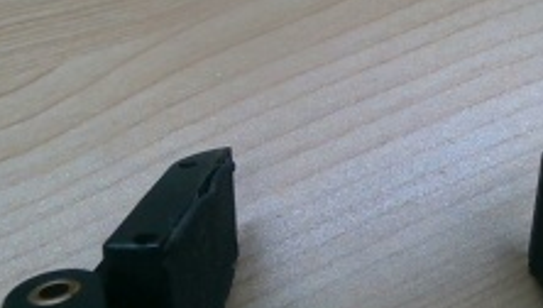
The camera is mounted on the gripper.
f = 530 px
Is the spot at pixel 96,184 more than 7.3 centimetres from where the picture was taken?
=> yes
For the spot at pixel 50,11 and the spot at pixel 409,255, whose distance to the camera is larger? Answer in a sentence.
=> From the camera's viewpoint, the farther of the spot at pixel 50,11 and the spot at pixel 409,255 is the spot at pixel 50,11.
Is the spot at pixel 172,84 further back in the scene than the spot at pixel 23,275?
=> yes
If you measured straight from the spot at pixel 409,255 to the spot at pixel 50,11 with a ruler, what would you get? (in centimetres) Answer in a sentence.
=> The spot at pixel 50,11 lies at a distance from the spot at pixel 409,255 of about 11.4 centimetres.
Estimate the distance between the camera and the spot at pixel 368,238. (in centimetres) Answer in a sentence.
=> The distance between the lens and the spot at pixel 368,238 is 10.7 centimetres.
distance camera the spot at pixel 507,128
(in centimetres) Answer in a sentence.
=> The distance from the camera to the spot at pixel 507,128 is 11.7 centimetres.
